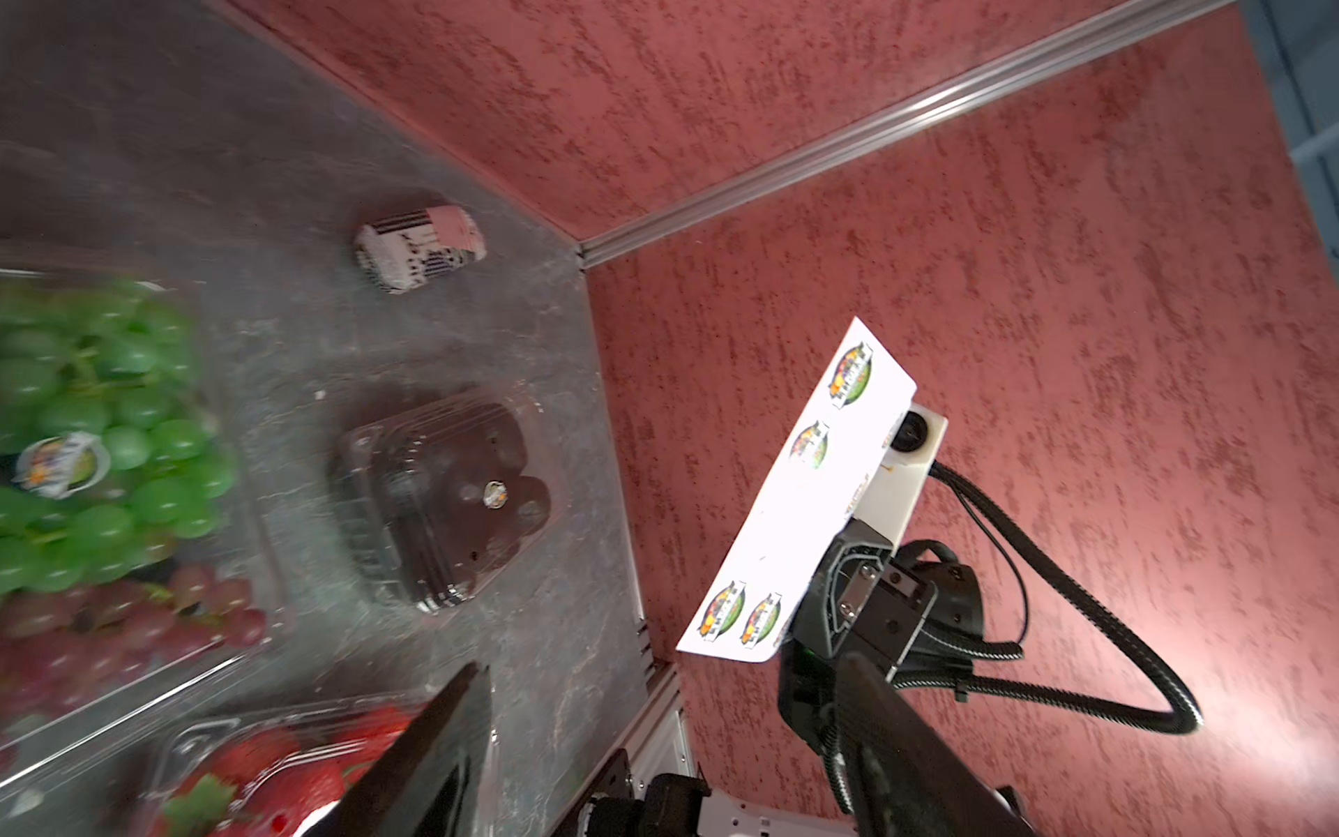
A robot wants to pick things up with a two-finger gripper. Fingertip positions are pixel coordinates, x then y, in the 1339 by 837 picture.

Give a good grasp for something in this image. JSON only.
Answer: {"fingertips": [[395, 208], [439, 289]]}

